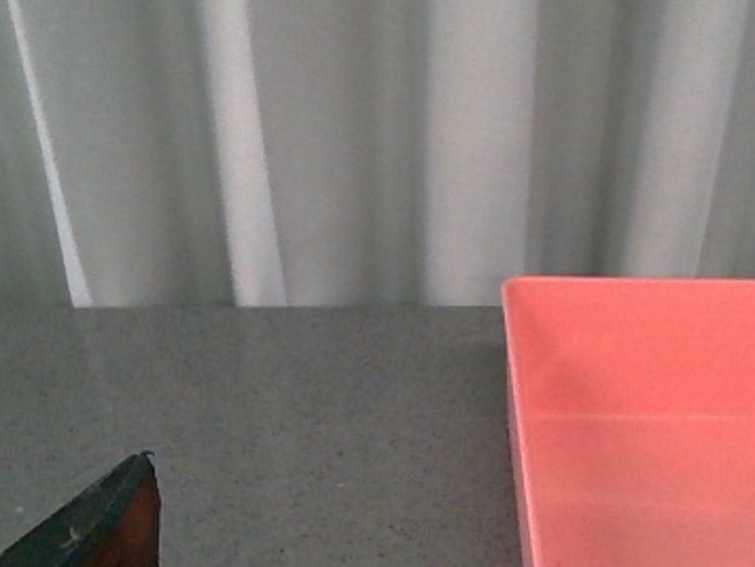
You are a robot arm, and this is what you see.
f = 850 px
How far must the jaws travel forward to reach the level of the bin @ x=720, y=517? about 29.0 cm
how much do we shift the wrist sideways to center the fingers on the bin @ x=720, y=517 16.7 cm right
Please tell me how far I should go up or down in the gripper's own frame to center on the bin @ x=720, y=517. 29.5 cm down
